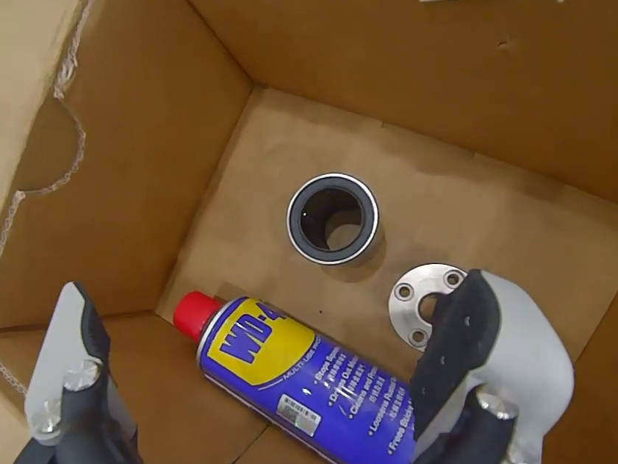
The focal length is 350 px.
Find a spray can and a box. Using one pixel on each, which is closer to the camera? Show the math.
Spray can: at (311, 390), depth: about 20.2 cm
Box: at (401, 37), depth: about 15.0 cm
Compare the depths: 15.0 < 20.2
Closer: box
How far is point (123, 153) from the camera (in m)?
0.224
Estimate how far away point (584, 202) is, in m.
0.206
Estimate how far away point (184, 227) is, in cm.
30.7
